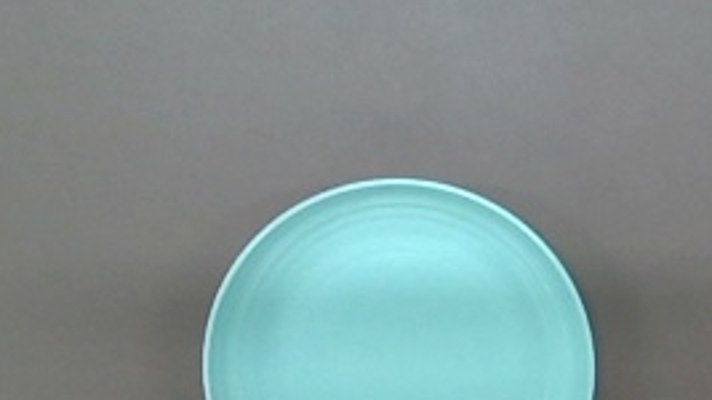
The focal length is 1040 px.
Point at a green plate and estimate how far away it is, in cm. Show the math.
Location: (396, 342)
Endpoints: (204, 368), (593, 368)
Size in pixels = 593 - 204 = 389 px
True size ≈ 19.6 cm
Distance = focal length · true size / size in pixels = 1040 · 19.6 / 389 = 52.4 cm
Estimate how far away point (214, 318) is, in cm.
51.2
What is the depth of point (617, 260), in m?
0.54
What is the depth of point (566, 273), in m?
0.54
